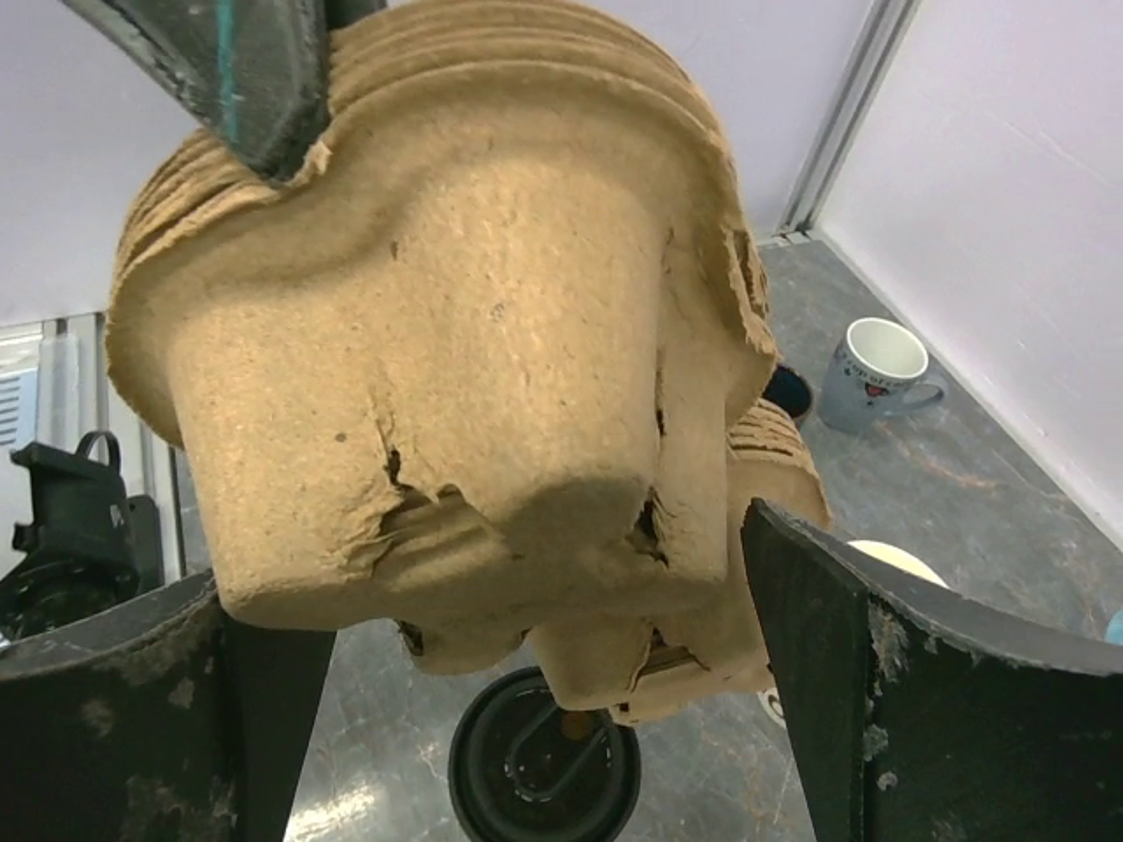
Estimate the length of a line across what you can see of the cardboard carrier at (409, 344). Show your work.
Actual size ≈ 9.8 cm
Opposite edges: (141, 415), (755, 253)
Size in the image = √((755 − 141)² + (415 − 253)²) = 635 px
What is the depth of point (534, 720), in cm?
31.8
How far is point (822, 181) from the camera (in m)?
0.807
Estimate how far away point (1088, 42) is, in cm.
54.0
